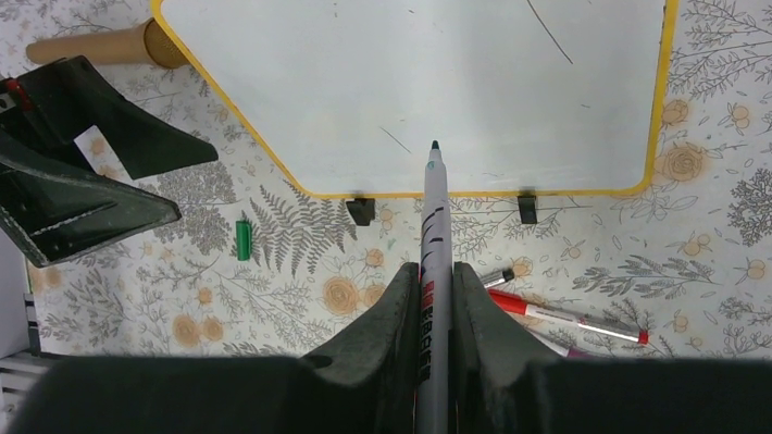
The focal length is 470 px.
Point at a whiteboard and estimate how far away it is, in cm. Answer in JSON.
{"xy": [481, 50], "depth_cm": 27.0}
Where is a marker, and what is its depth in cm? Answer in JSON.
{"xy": [433, 336], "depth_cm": 11.4}
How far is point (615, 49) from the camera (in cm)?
25.3
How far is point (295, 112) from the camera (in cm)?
34.4
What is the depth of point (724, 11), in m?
0.338
